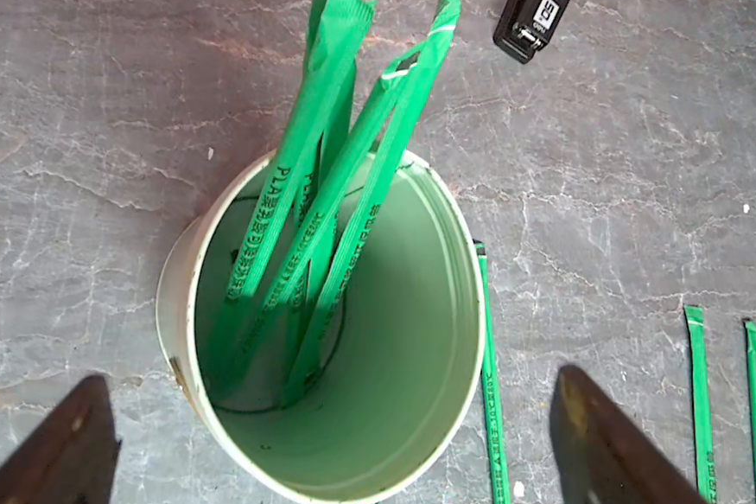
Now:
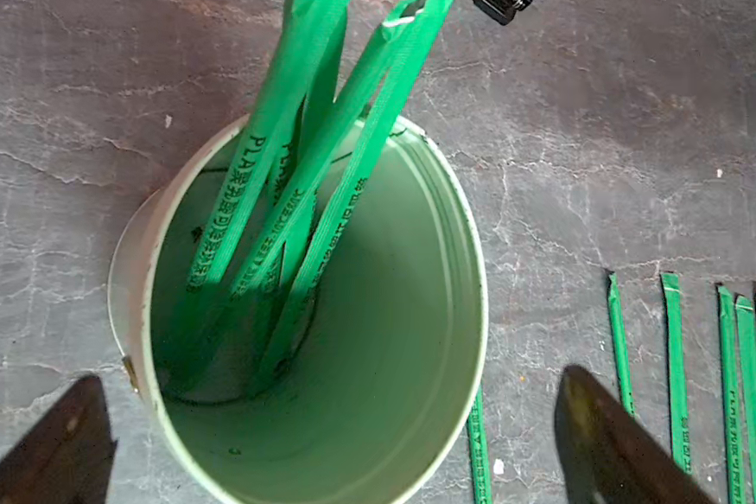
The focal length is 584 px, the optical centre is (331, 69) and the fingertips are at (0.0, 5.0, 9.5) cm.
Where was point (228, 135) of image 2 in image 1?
[259, 167]
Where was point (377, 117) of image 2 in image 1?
[385, 151]
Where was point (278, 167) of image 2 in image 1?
[302, 194]
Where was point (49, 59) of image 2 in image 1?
[108, 97]
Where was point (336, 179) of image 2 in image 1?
[353, 205]
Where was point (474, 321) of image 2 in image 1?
[474, 332]
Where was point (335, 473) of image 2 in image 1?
[352, 466]
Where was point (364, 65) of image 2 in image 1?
[368, 109]
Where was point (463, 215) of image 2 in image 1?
[464, 238]
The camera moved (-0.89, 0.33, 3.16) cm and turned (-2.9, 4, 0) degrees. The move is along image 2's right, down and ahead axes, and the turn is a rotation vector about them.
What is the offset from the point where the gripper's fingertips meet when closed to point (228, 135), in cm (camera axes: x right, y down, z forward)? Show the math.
Same point in image 1: (259, 167)
Lens distortion: small
Corrected for the turn = (259, 167) rotated by (2.9, -4, 0) degrees = (218, 138)
Disparity in x = 218 - 228 = -10 px
Pixels from centre = 218 - 331 = -113 px
Depth = (focal length * move right - pixels from centre * move ahead) / disparity = (584 * (-0.89) - (-113) * 3.16) / (-10) = (-519.76 - (-357.08)) / (-10) = -162.68 / (-10) = 16.3 cm
Right of the camera = (x - centre x) * depth / focal length = (228 - 331) * 16.3 / 584 = -2.9 cm
Down from the camera = (y - centre y) * depth / focal length = (135 - 69) * 16.3 / 584 = 1.8 cm
From the fingertips = (right, down, depth) - fingertips = (-2.9, 1.8, 16.3) - (0.0, 5.0, 9.5) = (-2.9, -3.2, 6.8) cm
Between the fingers? no
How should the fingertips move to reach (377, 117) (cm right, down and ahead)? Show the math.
Same point in image 1: (385, 151)
Lens distortion: small
Corrected for the turn = (385, 151) rotated by (2.9, -4, 0) degrees = (344, 121)
Disparity in x = 344 - 377 = -33 px
Pixels from centre = 344 - 331 = 13 px
Depth = (focal length * move right - pixels from centre * move ahead) / disparity = (584 * (-0.89) - 13 * 3.16) / (-33) = (-519.76 - 41.08) / (-33) = -560.84 / (-33) = 17.0 cm
Right of the camera = (x - centre x) * depth / focal length = (377 - 331) * 17.0 / 584 = 1.3 cm
Down from the camera = (y - centre y) * depth / focal length = (117 - 69) * 17.0 / 584 = 1.4 cm
From the fingertips = (right, down, depth) - fingertips = (1.3, 1.4, 17.0) - (0.0, 5.0, 9.5) = (1.3, -3.6, 7.5) cm
Between the fingers? no
